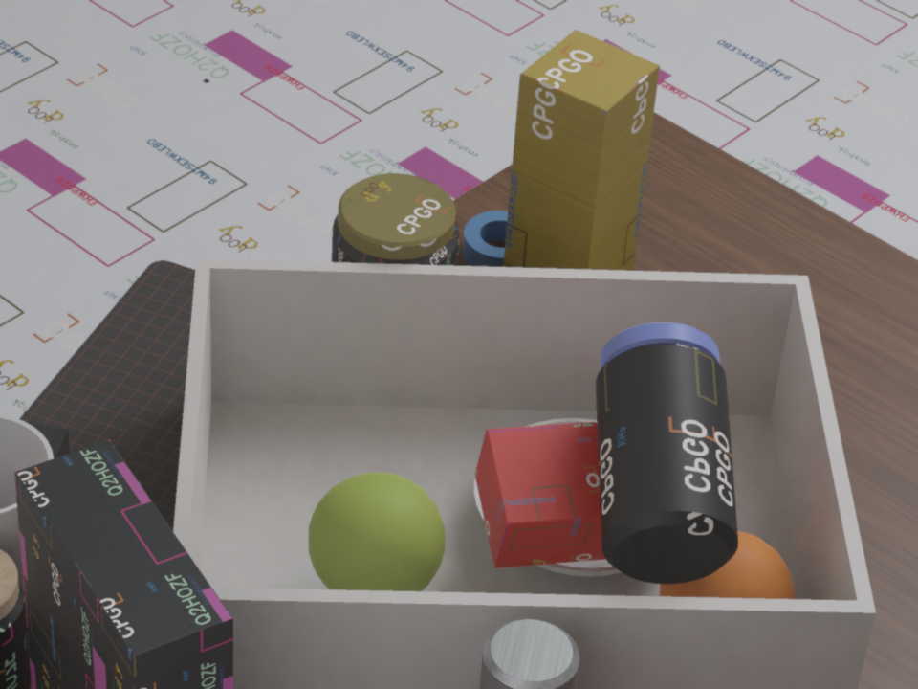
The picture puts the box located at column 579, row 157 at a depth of 1.69 metres.
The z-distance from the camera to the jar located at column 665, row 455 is 1.45 metres.
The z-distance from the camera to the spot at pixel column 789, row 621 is 1.44 metres.
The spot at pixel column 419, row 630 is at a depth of 1.43 metres.
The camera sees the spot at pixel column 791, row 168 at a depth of 3.00 metres.
